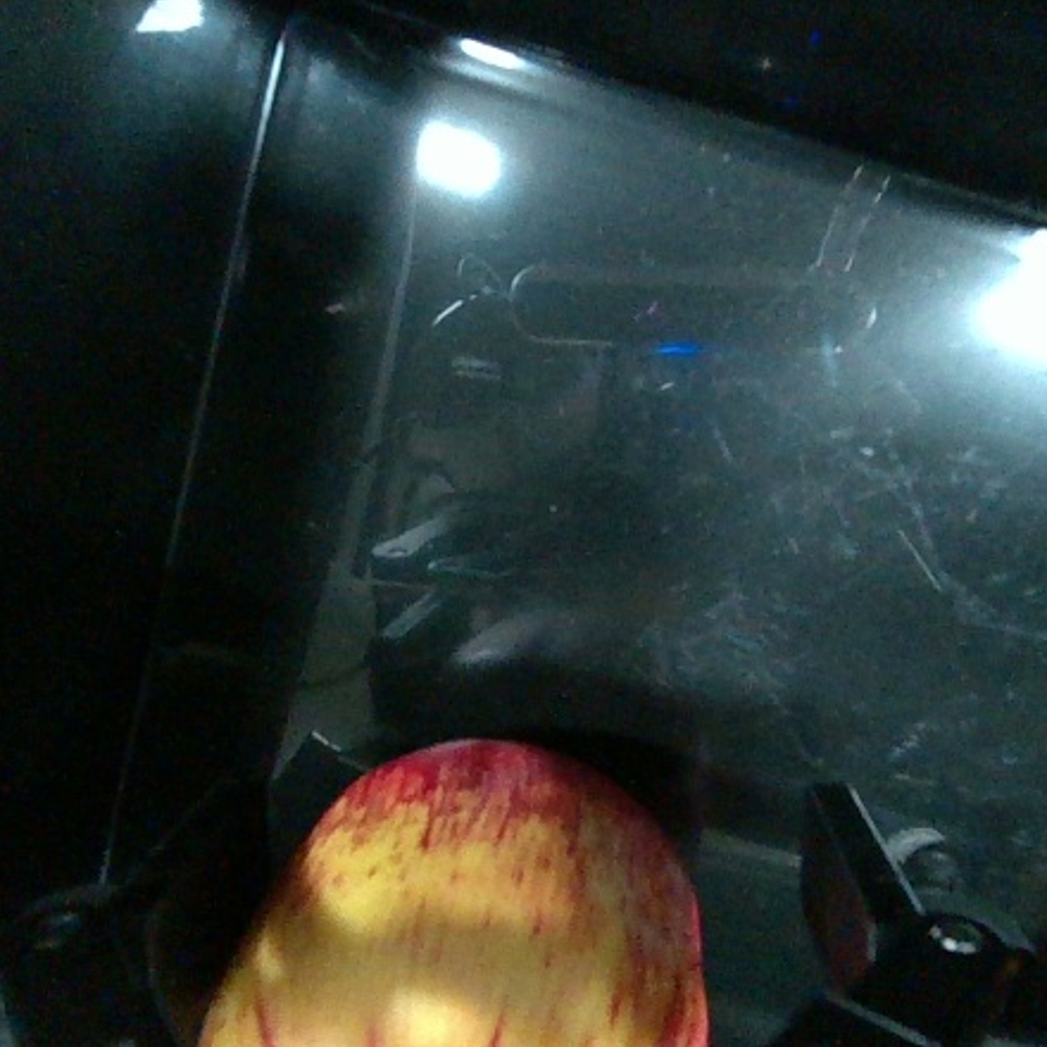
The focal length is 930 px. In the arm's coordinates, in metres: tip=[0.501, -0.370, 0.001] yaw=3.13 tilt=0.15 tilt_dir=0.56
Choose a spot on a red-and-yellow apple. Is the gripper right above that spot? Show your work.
Red-and-yellow apple: at (462, 919)
Where the gripper would land: (540, 819)
Gap right in the image ≈ 0.002 m
Gap up in the image ≈ 0.018 m (as if seen from straight overhead; perspective puts the point's pixel below the landing spot)
Image right, in the arm's axes = (cos(yaw), sin(yaw)) = (cos(3.13), sin(3.13)) = (-1.000, 0.012)
Image up, in the arm's axes = (-sin(yaw), cos(yaw)) = (-0.012, -1.000)
Move = gap right × image right + gap up × image up = 0.002 × (-1.000, 0.012) + 0.018 × (-0.012, -1.000) = (-0.002, -0.018) m
Target = tip + move = (0.501, -0.370) + (-0.002, -0.018) = (0.499, -0.388) m
Distance to move = √((-0.002)² + (-0.018)²) = 0.018 m
Lined up (within 0.02 m)? 0.018 < 0.02, so yes
